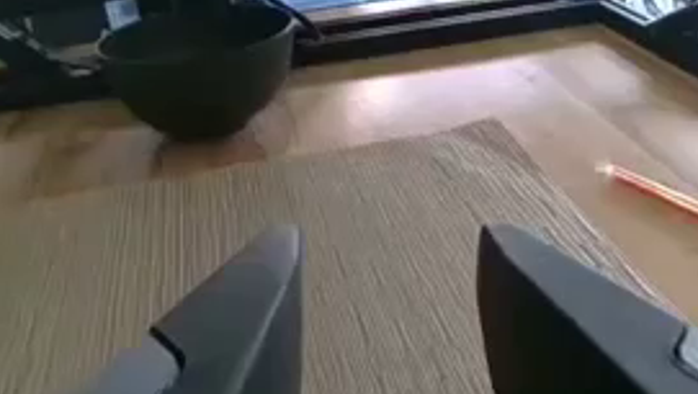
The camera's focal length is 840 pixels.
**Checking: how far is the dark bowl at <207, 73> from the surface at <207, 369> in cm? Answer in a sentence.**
A string stretched from the dark bowl at <207, 73> to the surface at <207, 369> would measure 52.1 cm.

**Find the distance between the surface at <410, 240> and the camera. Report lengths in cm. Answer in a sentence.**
The surface at <410, 240> has a depth from the camera of 47.0 cm.

